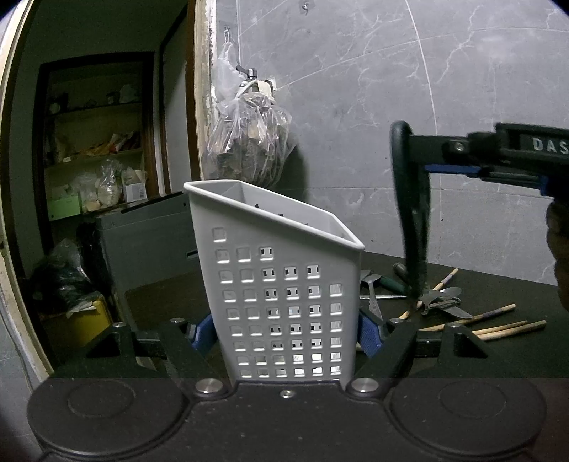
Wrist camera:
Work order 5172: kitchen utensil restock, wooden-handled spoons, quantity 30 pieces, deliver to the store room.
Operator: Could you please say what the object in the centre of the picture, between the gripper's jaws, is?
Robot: A white perforated plastic basket
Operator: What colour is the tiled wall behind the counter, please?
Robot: Grey with white veins
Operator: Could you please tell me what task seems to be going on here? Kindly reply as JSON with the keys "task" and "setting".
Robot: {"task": "handling a perforated plastic container with a robot gripper, possibly to move it or sort utensils", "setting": "a counter against a tiled wall"}
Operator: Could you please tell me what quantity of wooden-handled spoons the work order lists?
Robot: 30 pieces
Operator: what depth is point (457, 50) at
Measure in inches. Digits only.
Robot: 11.9
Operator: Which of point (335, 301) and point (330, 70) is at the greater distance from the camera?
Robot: point (330, 70)
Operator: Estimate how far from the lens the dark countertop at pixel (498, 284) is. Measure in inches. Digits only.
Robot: 13.0
